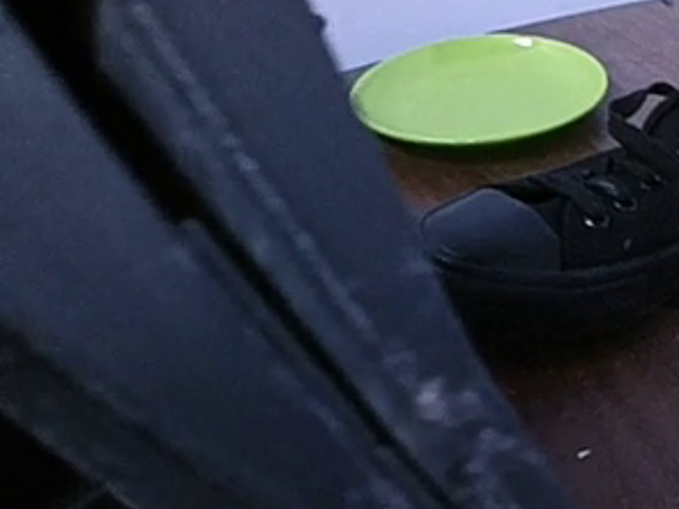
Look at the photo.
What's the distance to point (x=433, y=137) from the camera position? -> 16.6 inches
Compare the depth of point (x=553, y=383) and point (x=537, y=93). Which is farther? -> point (x=537, y=93)
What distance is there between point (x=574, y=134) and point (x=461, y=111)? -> 2.7 inches
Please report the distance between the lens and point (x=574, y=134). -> 16.4 inches
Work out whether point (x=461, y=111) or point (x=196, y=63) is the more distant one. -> point (x=461, y=111)
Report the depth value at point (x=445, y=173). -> 16.0 inches
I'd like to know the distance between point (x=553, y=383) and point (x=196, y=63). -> 9.5 inches
